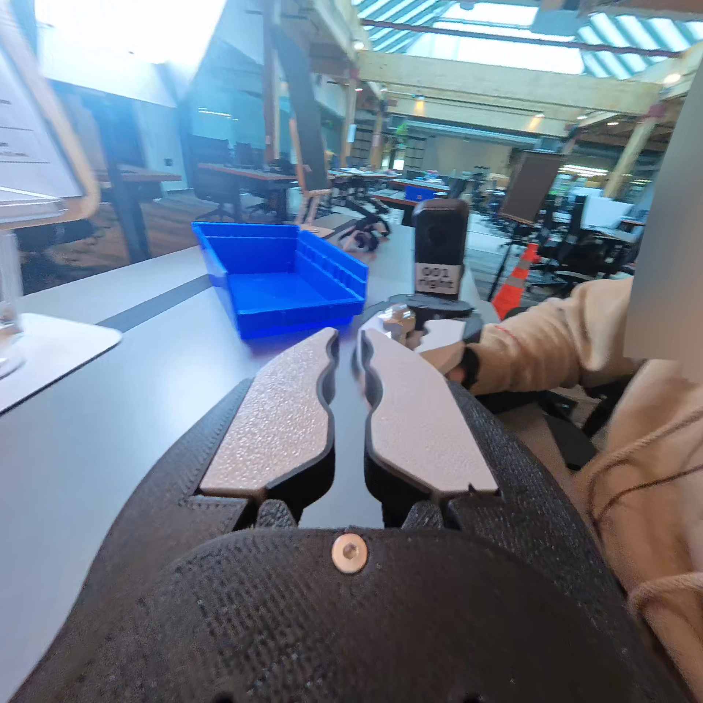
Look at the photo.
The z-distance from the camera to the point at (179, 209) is 174.7 in.
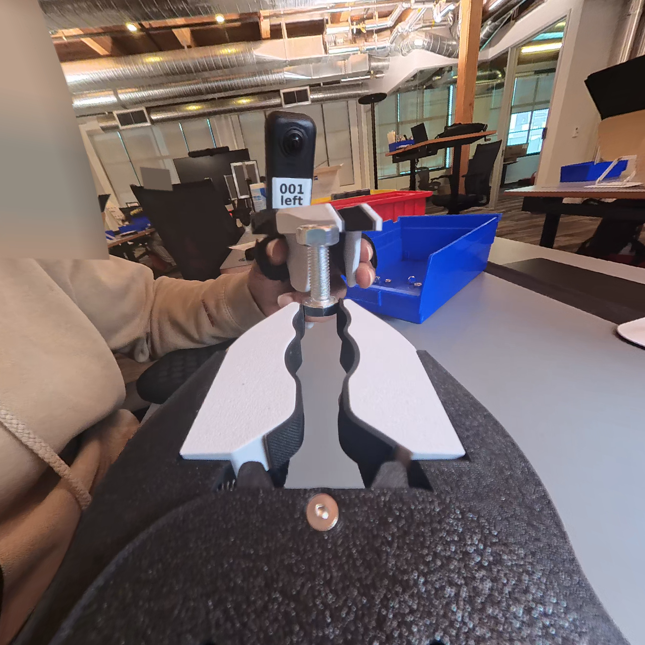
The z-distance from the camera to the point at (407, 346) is 3.8 in.
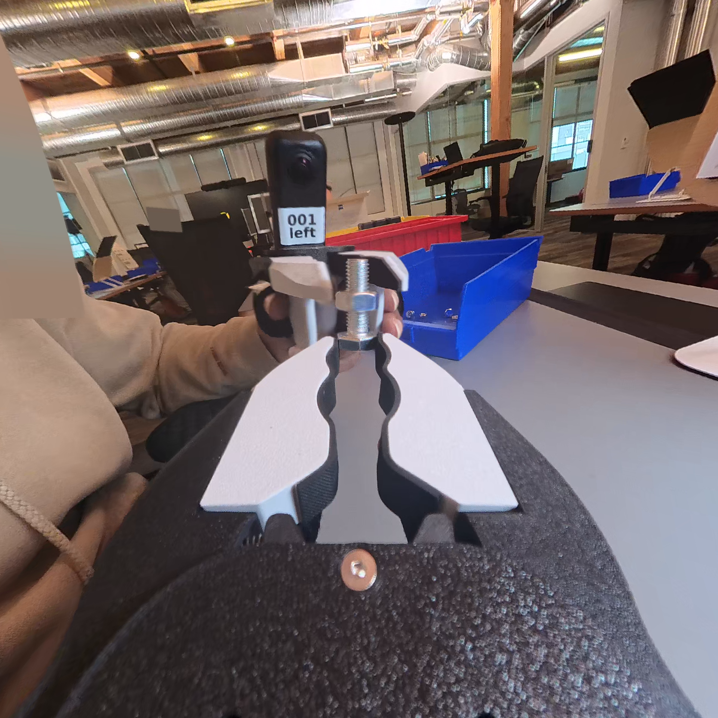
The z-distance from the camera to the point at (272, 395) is 3.7 in.
